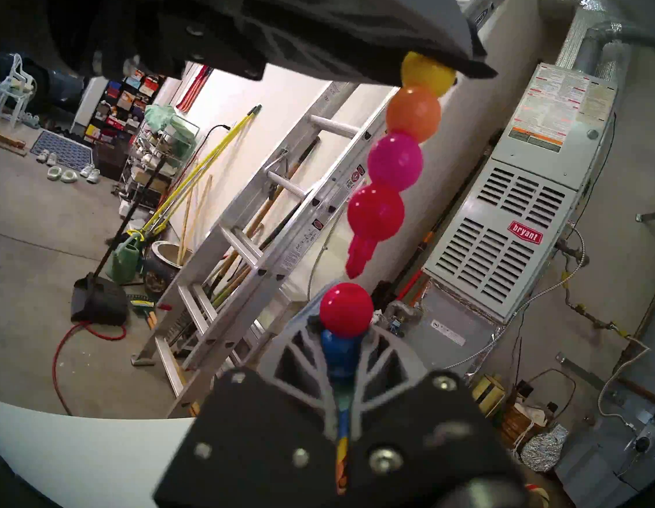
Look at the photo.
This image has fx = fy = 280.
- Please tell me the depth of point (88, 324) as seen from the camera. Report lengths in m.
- 1.268 m
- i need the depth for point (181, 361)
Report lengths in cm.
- 133.5 cm
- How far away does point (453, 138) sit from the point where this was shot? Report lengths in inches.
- 51.1 in
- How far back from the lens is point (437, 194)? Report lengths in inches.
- 57.0 in
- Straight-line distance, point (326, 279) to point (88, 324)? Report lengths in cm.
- 121.4 cm
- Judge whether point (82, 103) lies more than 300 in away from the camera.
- no
